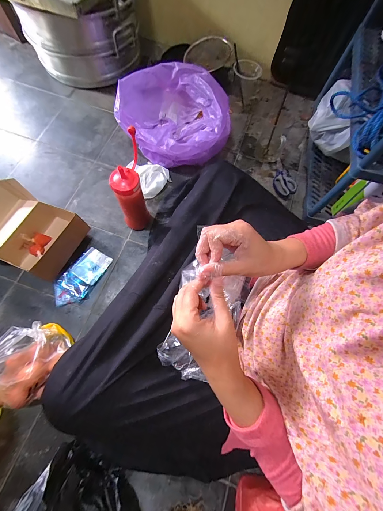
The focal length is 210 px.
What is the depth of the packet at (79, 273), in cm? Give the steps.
Opposite edges: (103, 253), (56, 306)
True span: about 17.3 cm
Span in pixels = sqrt((103 - 56)^2 + (306 - 253)^2) = 71 px
Distance from the camera = focal length * true span / span in pixels = 210 * 17.3 / 71 = 51.2 cm
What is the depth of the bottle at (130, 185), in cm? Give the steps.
Opposite edges: (128, 128), (145, 229)
True span: about 24.0 cm
Span in pixels = sqrt((145 - 128)^2 + (229 - 128)^2) = 102 px
Distance from the camera = focal length * true span / span in pixels = 210 * 24.0 / 102 = 49.4 cm
